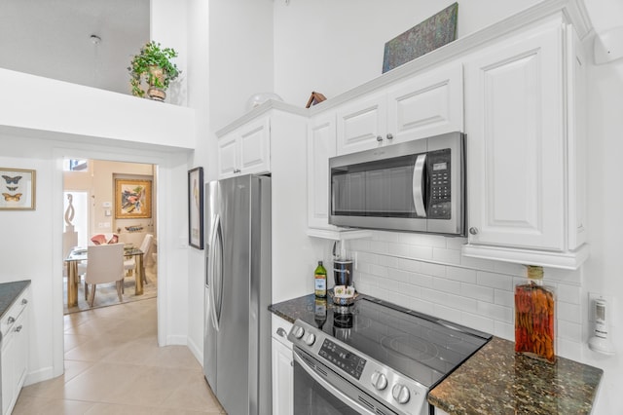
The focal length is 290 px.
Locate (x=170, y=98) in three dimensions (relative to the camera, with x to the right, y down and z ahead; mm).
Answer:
(-1637, -1263, 3410)

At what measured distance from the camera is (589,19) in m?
1.12

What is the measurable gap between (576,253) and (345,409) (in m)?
1.12

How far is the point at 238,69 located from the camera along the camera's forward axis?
2996 mm

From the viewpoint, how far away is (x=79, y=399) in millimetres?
2414

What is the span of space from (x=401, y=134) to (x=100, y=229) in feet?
23.6

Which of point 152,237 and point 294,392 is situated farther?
point 152,237

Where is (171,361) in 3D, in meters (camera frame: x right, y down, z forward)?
(-1.44, 1.59, 3.01)

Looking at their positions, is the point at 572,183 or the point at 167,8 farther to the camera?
the point at 167,8

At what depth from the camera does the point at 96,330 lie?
368cm

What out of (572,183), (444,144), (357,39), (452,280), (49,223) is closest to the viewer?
(572,183)

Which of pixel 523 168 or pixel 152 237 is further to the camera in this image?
pixel 152 237

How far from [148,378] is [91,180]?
5382mm

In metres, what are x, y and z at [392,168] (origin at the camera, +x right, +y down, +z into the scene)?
(0.40, -0.19, 1.43)

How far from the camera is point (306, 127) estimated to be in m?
2.14

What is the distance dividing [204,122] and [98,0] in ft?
7.21

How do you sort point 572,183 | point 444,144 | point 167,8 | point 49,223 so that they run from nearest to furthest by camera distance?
1. point 572,183
2. point 444,144
3. point 49,223
4. point 167,8

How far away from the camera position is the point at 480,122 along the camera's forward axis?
1201mm

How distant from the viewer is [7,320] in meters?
2.03

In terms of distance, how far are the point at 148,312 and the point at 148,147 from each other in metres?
2.58

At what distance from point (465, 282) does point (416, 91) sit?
1.04 m

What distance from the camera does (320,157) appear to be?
6.56 feet

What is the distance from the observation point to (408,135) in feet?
4.78
